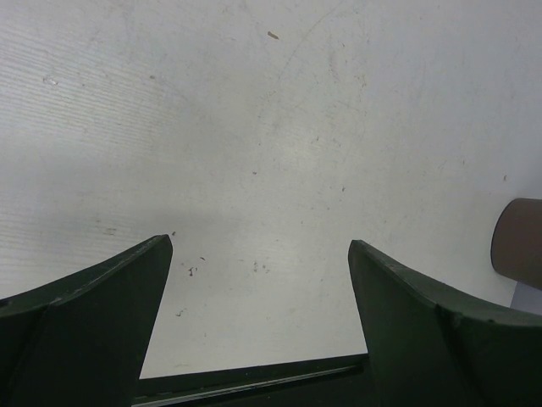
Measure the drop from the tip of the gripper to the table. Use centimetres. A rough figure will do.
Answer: ~17cm
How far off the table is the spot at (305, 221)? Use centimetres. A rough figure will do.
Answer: ~0cm
